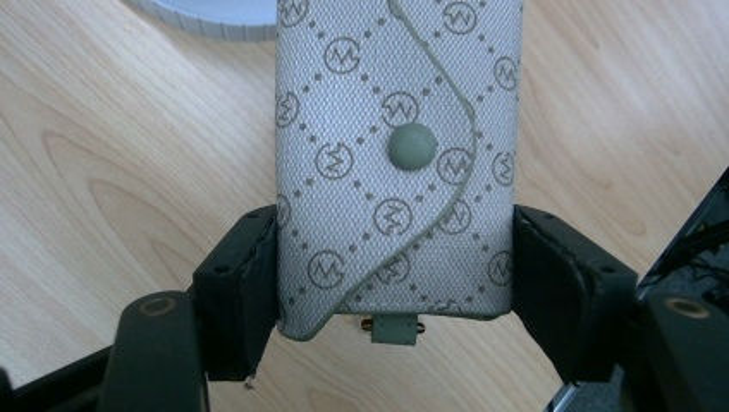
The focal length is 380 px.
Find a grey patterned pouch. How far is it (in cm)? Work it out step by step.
Position in the image: (398, 67)
Opposite edges: (277, 169), (513, 169)
Size in the image = 513 − 277 = 236 px
Physical size ≈ 5.4 cm
Distance = focal length × physical size / size in the image = 380 × 5.4 / 236 = 8.7 cm
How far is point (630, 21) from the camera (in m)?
0.256
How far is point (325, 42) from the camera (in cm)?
8.1
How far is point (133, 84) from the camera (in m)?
0.178
